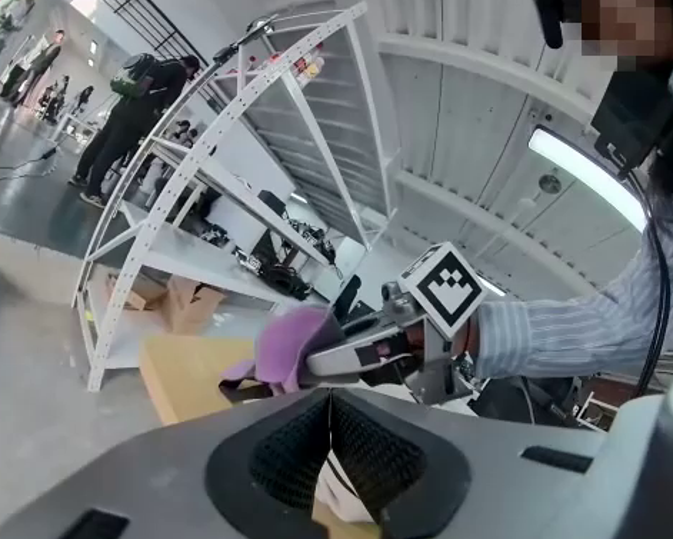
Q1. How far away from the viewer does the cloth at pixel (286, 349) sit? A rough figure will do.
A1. 22 centimetres

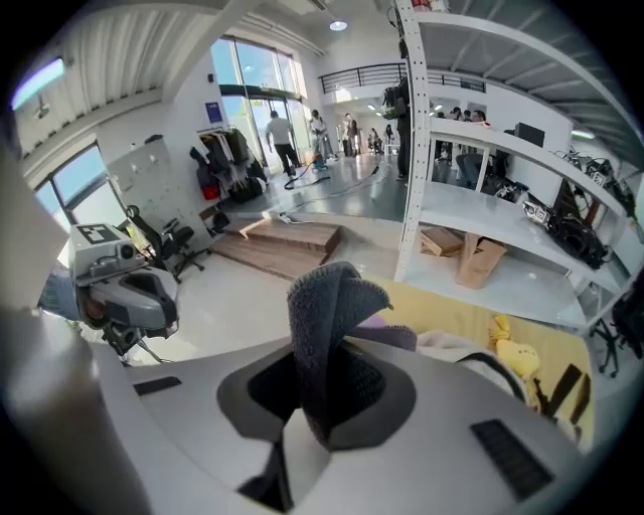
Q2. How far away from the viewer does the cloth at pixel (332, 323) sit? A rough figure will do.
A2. 8 centimetres

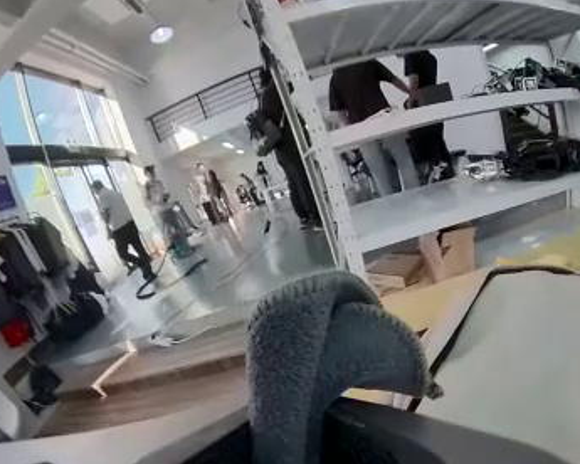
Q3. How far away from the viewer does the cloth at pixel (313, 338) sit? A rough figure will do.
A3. 7 centimetres

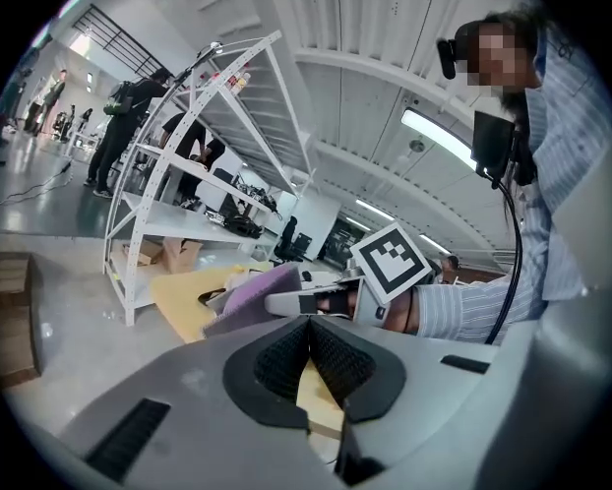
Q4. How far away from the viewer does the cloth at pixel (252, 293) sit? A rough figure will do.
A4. 19 centimetres

